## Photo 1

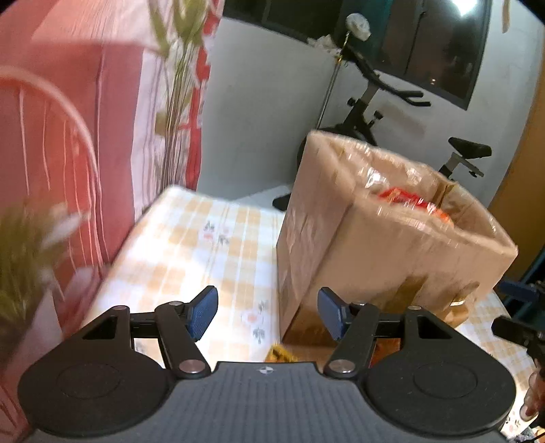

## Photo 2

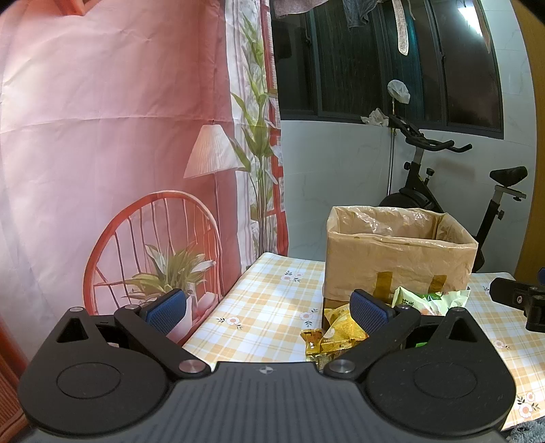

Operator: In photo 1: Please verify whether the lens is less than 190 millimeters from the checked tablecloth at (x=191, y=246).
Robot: No.
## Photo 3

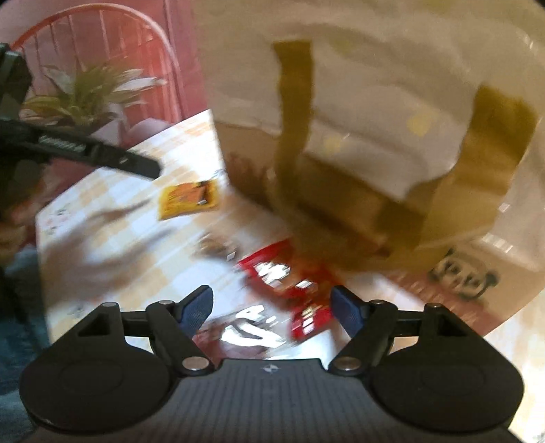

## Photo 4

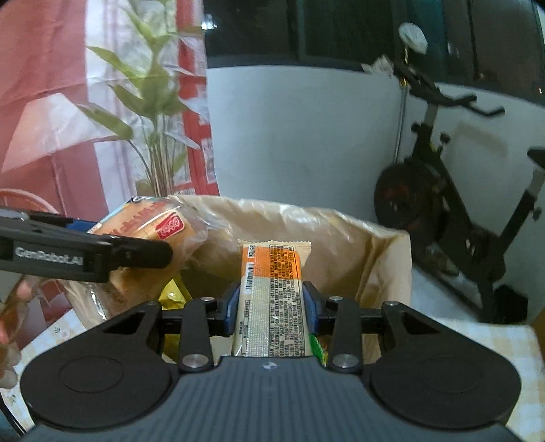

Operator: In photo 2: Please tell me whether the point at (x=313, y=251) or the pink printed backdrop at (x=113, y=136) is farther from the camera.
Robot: The point at (x=313, y=251).
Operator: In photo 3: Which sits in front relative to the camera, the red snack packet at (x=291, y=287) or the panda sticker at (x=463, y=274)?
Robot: The panda sticker.
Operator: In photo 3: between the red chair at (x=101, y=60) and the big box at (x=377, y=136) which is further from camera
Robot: The red chair.
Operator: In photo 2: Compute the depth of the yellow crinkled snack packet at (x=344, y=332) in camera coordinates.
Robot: 347 millimeters.
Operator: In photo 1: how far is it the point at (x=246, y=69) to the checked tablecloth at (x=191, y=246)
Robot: 974 millimeters.
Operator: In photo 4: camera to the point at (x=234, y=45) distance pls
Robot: 1004 millimeters.
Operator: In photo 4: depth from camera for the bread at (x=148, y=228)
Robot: 162 millimeters.
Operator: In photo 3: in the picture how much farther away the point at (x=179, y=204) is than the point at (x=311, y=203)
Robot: 84 millimeters.
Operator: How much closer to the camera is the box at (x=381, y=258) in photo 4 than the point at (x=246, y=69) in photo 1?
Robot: 783 millimeters.
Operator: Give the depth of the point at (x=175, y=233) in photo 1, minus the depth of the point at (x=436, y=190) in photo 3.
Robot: 323 millimeters.
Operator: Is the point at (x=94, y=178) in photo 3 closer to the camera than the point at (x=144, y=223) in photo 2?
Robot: Yes.
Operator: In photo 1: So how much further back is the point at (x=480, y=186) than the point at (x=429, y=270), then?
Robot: 801 millimeters.
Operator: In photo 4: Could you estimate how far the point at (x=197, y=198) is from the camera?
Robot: 316 millimeters.
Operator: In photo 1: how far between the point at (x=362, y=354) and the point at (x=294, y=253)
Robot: 241 millimeters.
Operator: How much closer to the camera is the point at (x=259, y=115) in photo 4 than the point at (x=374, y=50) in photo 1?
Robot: 259 millimeters.
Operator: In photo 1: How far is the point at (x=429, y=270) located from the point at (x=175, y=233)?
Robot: 387 millimeters.
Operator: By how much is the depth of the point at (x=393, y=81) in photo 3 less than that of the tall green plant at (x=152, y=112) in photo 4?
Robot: 452 millimeters.
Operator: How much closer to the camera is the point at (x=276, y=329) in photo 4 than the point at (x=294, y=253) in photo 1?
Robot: 210 millimeters.
